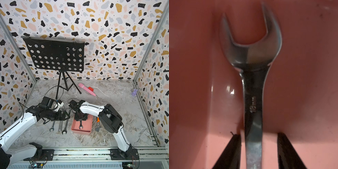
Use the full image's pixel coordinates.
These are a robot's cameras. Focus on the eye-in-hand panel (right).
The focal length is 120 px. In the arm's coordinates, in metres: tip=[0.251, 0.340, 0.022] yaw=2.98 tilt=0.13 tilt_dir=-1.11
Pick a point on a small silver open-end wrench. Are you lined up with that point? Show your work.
Small silver open-end wrench: at (253, 100)
Spot straight below the gripper: (260, 140)
Error right in the image ≈ -0.005 m
Error up in the image ≈ 0.038 m
Image right, in the arm's axes = (cos(yaw), sin(yaw)) = (cos(2.98), sin(2.98)) = (-0.987, 0.161)
Image up, in the arm's axes = (-sin(yaw), cos(yaw)) = (-0.161, -0.987)
Move = error right × image right + error up × image up = -0.005 × (-0.987, 0.161) + 0.038 × (-0.161, -0.987) = (-0.001, -0.038) m
Target = tip + move = (0.251, 0.340) + (-0.001, -0.038) = (0.250, 0.302) m
Distance to move = √((-0.001)² + (-0.038)²) = 0.038 m
Lined up (within 0.02 m)? 0.038 ≥ 0.02, so no
